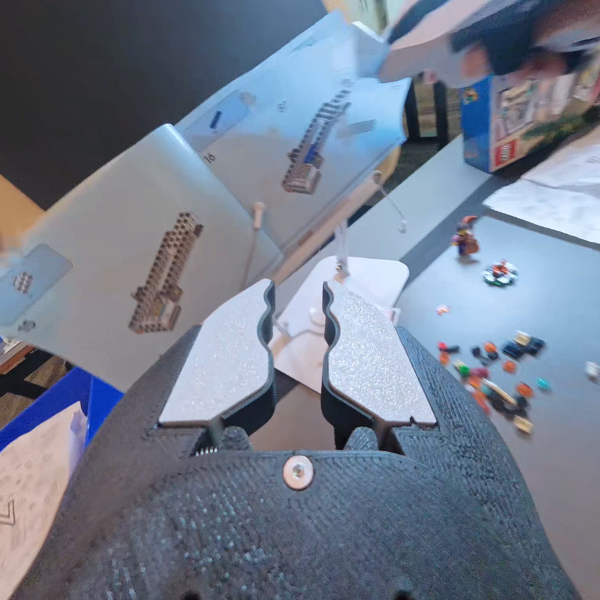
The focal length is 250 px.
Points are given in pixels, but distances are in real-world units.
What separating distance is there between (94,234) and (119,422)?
158 millimetres

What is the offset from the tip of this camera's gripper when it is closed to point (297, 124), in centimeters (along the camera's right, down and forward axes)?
(-0.2, -15.2, 8.7)

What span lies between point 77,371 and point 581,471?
633 millimetres

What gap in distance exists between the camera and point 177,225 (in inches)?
7.30

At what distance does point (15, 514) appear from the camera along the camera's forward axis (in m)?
0.290

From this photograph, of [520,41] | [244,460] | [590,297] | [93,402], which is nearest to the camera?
[244,460]

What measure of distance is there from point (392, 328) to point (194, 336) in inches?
2.83

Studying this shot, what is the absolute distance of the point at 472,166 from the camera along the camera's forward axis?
0.449m

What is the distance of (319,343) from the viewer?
1.162 feet

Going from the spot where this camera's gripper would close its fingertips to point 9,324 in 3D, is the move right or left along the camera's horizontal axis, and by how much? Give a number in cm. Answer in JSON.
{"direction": "left", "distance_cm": 18.1}

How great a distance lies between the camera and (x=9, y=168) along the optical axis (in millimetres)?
155

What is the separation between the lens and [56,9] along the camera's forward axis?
15.6 cm

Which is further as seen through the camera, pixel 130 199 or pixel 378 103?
pixel 378 103

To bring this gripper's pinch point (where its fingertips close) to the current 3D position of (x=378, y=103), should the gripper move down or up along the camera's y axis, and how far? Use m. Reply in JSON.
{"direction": "up", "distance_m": 0.197}

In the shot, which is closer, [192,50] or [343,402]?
[343,402]

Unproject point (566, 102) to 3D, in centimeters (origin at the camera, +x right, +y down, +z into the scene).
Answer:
(37.9, -28.0, 35.8)

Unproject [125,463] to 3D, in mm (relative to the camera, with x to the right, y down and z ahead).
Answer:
(-38, 35, 54)

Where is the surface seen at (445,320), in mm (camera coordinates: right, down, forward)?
(172, 24, 297)

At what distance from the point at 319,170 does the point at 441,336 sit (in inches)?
8.85

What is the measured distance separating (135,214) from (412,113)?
2.253 meters

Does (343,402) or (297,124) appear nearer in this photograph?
(343,402)

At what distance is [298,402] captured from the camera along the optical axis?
0.318m

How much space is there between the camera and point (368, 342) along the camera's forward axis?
0.087 meters

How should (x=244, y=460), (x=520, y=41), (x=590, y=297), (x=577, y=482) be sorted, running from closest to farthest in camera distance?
(x=244, y=460), (x=520, y=41), (x=577, y=482), (x=590, y=297)

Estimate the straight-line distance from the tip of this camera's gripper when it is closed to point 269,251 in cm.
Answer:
8.5

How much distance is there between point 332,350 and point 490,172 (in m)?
0.502

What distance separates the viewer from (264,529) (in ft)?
0.139
